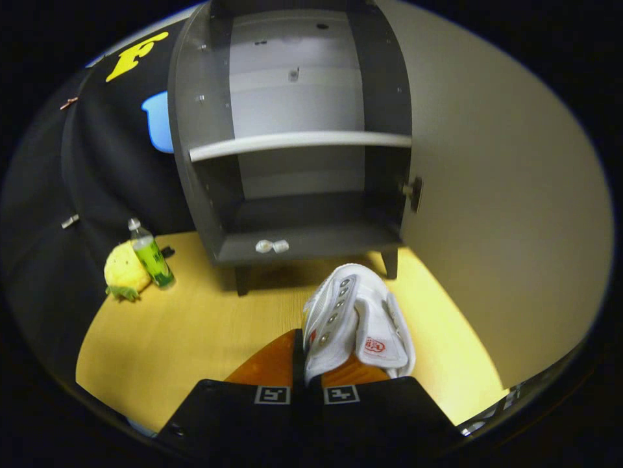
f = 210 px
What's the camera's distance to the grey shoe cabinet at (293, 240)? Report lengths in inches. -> 14.4 inches
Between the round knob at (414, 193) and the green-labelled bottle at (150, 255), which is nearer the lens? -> The round knob
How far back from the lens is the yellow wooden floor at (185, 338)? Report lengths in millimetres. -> 297 millimetres
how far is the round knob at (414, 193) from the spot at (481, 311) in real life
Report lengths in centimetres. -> 21.1 centimetres
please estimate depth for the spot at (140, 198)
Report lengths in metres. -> 0.563 metres
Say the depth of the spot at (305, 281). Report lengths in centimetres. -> 43.8 centimetres
